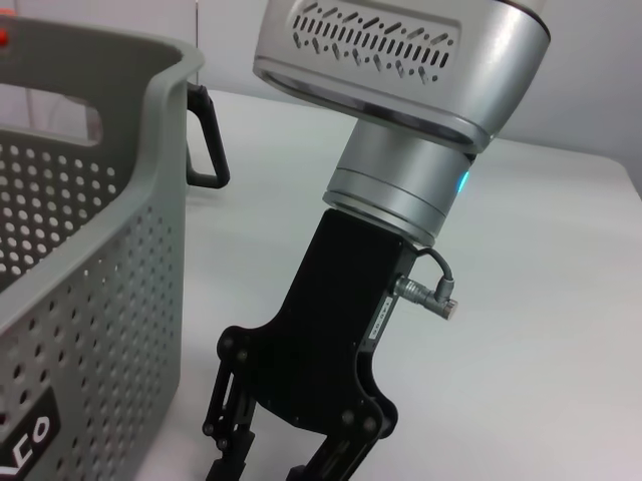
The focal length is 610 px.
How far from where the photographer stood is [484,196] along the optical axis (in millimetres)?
652

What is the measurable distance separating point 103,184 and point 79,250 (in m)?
0.16

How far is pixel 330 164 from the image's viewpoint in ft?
2.25

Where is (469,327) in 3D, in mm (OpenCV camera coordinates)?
(113, 60, 446)

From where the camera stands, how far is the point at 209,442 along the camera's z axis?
1.081 feet

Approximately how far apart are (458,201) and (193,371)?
364 millimetres

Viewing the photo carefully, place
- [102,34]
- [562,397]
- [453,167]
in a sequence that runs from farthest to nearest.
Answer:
[562,397] → [102,34] → [453,167]

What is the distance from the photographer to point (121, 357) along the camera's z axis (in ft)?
0.82

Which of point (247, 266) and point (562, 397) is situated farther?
point (247, 266)

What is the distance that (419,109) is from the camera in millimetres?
207

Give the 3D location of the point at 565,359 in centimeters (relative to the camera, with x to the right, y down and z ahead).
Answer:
(17.3, 7.9, 42.5)

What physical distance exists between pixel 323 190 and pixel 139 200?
407 millimetres

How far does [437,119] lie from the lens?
0.676 feet

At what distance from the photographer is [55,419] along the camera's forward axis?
0.676 ft

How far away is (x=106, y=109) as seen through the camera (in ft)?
1.04

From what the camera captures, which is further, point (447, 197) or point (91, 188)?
point (91, 188)

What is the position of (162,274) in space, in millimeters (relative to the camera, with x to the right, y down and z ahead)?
(-70, 14, 283)

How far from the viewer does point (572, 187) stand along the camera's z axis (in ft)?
2.29

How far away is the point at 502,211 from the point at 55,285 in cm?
52.2

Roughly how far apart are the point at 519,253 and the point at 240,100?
467 mm

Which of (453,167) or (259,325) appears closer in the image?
(453,167)

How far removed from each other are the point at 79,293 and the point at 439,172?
0.14 meters

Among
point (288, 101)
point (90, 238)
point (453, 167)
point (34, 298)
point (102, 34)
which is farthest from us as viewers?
point (288, 101)
